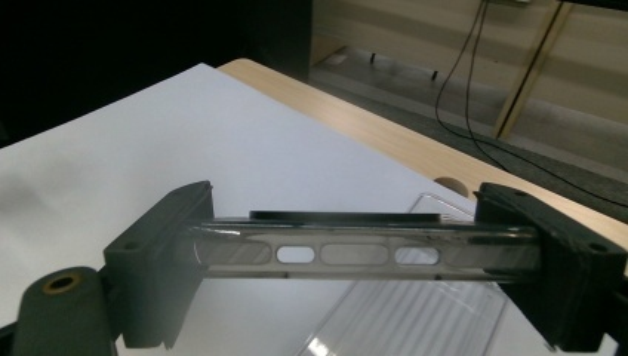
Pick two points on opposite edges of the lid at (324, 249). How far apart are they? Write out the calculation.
Actual size ≈ 8.3 cm
Edges: (180, 248), (539, 252)
Apparent size = √((539 - 180)² + (252 - 248)²) = 359 px
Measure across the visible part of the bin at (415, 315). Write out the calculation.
Actual size ≈ 16.2 cm
Edges: (323, 318), (499, 318)
Apparent size = 499 - 323 = 176 px
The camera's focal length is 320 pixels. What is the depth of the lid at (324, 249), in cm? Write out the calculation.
Depth = focal length × actual size / apparent size = 320 × 8.3 / 359 = 7.4 cm
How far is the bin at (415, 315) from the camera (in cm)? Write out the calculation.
Depth = focal length × actual size / apparent size = 320 × 16.2 / 176 = 29.5 cm
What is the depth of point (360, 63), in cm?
213.4
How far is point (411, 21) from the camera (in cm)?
142.4
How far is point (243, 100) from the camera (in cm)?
56.9
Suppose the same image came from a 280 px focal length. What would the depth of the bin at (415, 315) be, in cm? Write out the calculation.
Depth = focal length × actual size / apparent size = 280 × 16.2 / 176 = 25.8 cm
